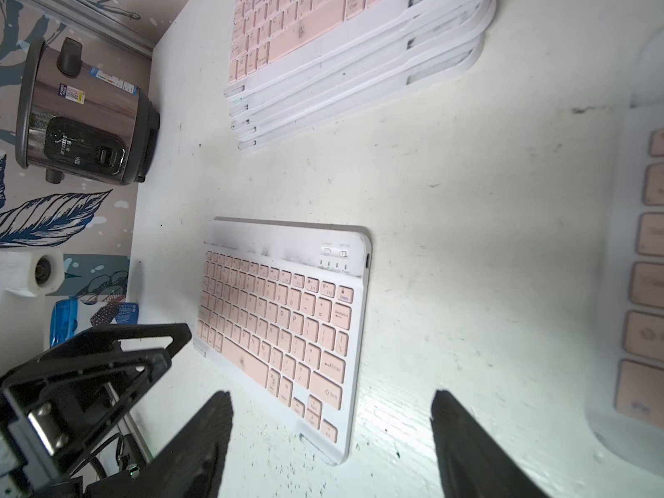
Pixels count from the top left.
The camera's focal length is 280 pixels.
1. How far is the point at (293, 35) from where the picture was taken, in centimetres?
The point at (293, 35) sits about 21.6 cm away.
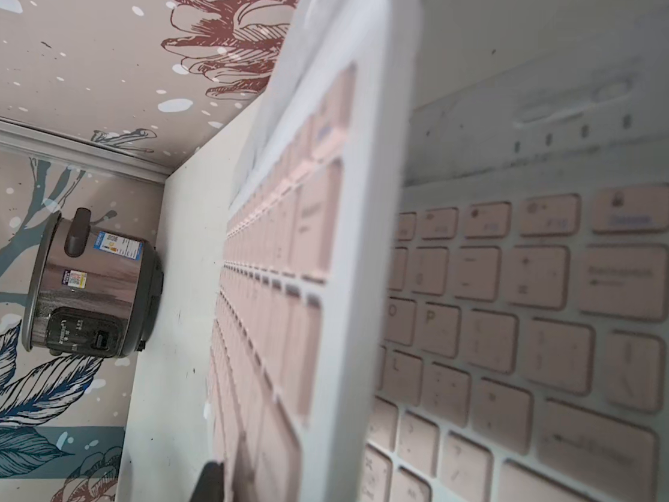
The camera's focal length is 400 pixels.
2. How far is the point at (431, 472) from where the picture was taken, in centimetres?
The point at (431, 472) sits about 13.4 cm away.
